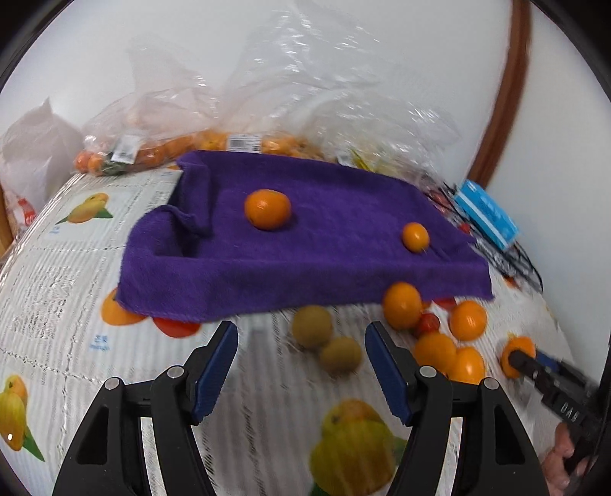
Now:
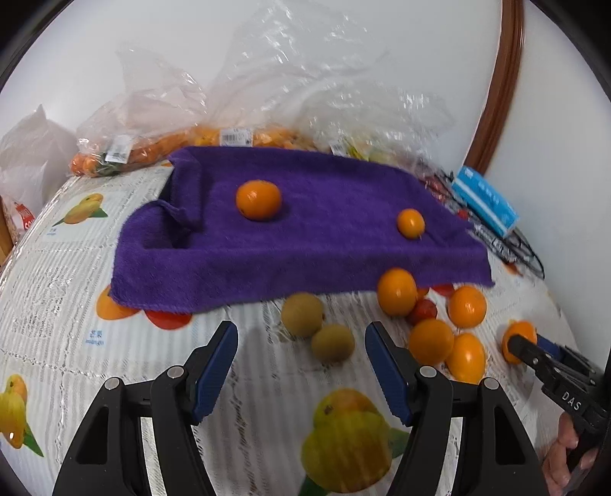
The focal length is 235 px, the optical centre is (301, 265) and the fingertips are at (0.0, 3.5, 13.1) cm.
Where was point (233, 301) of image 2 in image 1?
[243, 311]
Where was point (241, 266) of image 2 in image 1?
[253, 277]
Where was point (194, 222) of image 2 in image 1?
[203, 228]
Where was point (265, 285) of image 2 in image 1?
[276, 297]
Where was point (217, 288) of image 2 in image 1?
[228, 298]
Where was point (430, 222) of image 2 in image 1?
[434, 236]
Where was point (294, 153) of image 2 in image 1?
[303, 162]
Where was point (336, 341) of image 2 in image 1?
[344, 354]
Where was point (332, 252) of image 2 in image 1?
[340, 265]
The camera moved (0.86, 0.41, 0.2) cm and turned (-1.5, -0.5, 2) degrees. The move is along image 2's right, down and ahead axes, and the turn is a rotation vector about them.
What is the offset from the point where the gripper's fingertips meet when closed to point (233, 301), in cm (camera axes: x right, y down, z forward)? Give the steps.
In image 1: (243, 311)
Lens distortion: small
Corrected for the turn = (243, 311) rotated by (1.5, 0.5, -2) degrees = (247, 306)
Shift in x = 247 - 233 = 14 px
Pixels from centre = 247 - 301 = -54 px
Depth = (focal length * move right - pixels from centre * move ahead) / shift = (235 * 0.86 - (-54) * 0.2) / 14 = (202.1 - (-10.8)) / 14 = 212.9 / 14 = 15.2 cm
Right of the camera: about -4.6 cm
Down from the camera: about 2.4 cm
Offset = (right, down, depth) - fingertips = (-4.6, 2.4, 15.2) - (0.0, 3.5, 13.1) = (-4.6, -1.1, 2.1) cm
Between the fingers? no
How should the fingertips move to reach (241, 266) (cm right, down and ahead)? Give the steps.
In image 1: (253, 277)
Lens distortion: small
Corrected for the turn = (253, 277) rotated by (1.5, 0.5, -2) degrees = (256, 272)
Shift in x = 256 - 241 = 15 px
Pixels from centre = 256 - 301 = -45 px
Depth = (focal length * move right - pixels from centre * move ahead) / shift = (235 * 0.86 - (-45) * 0.2) / 15 = (202.1 - (-9)) / 15 = 211.1 / 15 = 14.1 cm
Right of the camera = (x - centre x) * depth / focal length = (241 - 301) * 14.1 / 235 = -3.6 cm
Down from the camera = (y - centre y) * depth / focal length = (266 - 265) * 14.1 / 235 = 0.1 cm
Offset = (right, down, depth) - fingertips = (-3.6, 0.1, 14.1) - (0.0, 3.5, 13.1) = (-3.6, -3.4, 1.0) cm
Between the fingers? no
